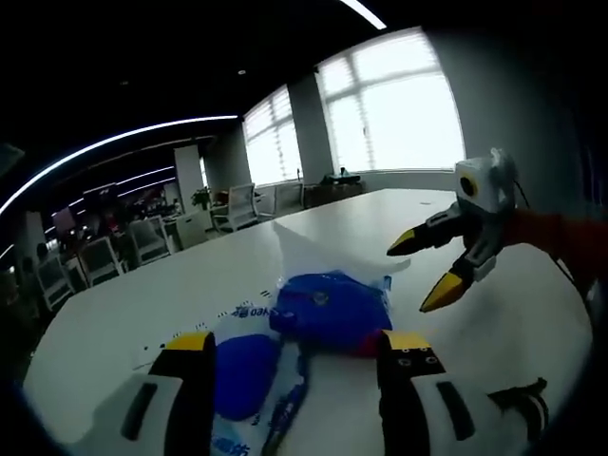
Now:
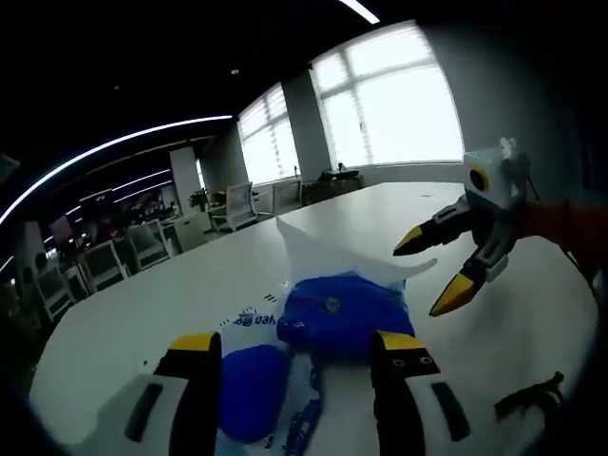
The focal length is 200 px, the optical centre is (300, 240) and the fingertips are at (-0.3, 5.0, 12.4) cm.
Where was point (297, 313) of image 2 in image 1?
[288, 306]
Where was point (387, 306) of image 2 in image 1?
[370, 303]
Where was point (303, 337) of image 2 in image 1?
[292, 326]
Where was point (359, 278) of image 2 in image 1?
[344, 276]
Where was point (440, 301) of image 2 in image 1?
[430, 297]
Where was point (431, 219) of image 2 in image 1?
[424, 223]
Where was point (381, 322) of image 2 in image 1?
[364, 317]
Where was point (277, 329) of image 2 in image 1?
[270, 319]
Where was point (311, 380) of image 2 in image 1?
[297, 366]
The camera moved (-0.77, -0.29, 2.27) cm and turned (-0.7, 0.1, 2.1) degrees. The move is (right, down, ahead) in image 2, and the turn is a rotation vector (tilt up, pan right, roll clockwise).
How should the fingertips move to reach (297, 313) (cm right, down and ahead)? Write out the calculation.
In image 1: (288, 306)
Lens distortion: too large to triangulate
Estimated depth ≈ 18.0 cm
Right of the camera ≈ -0.3 cm
Down from the camera ≈ 6.9 cm
From the fingertips = (right, down, depth) − fingertips = (-0.3, 6.9, 18.0) − (-0.3, 5.0, 12.4) = (0.0, 1.9, 5.6) cm
If I closed now, would that point be between the fingertips? no
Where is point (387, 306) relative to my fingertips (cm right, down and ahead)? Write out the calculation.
In image 1: (370, 303)
Lens distortion: too large to triangulate
Estimated depth ≈ 15.9 cm
Right of the camera ≈ 7.7 cm
Down from the camera ≈ 5.8 cm
From the fingertips = (right, down, depth) − fingertips = (7.7, 5.8, 15.9) − (-0.3, 5.0, 12.4) = (8.0, 0.8, 3.5) cm
If I closed now, would that point be between the fingertips? no
